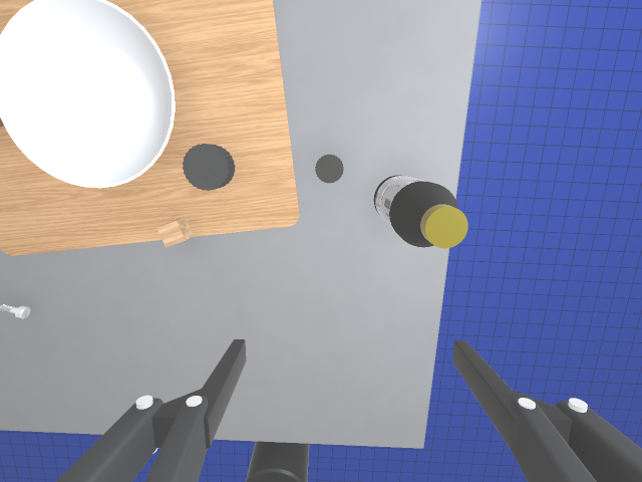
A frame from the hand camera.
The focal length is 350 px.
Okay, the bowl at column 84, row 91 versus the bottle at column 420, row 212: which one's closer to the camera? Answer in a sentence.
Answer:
The closer one is the bottle.
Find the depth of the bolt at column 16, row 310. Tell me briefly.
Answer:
Around 441 mm.
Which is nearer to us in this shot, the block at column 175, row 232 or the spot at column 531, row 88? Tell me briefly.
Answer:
The block at column 175, row 232, I think.
